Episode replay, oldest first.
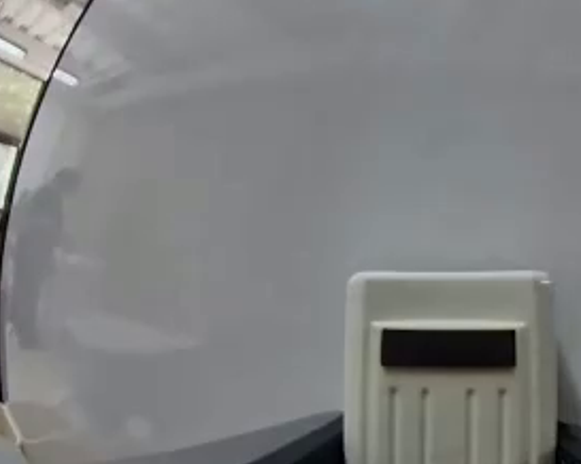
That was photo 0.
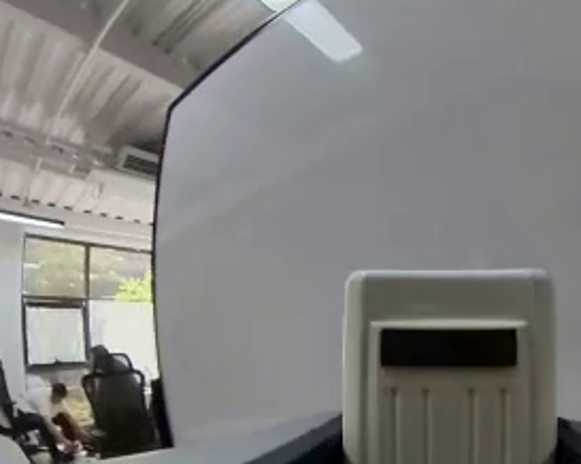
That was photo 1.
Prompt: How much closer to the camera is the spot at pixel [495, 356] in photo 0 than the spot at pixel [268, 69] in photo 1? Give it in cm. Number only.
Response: 41.8

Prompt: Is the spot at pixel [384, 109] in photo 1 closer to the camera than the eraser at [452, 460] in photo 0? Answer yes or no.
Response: No.

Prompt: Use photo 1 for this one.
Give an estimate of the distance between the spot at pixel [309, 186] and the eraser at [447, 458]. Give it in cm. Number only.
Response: 32.2

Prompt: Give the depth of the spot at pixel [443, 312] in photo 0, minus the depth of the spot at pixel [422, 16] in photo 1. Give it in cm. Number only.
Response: -21.9

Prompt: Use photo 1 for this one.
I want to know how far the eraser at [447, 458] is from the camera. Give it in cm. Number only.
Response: 5.7

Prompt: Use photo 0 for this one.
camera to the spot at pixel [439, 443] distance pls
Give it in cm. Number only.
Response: 6.4

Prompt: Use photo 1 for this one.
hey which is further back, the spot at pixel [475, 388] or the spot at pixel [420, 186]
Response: spot at pixel [420, 186]

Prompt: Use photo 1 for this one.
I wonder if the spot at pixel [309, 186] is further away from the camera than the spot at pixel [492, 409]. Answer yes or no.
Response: Yes.

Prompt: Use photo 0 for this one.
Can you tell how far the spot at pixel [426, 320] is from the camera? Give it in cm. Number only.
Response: 7.3

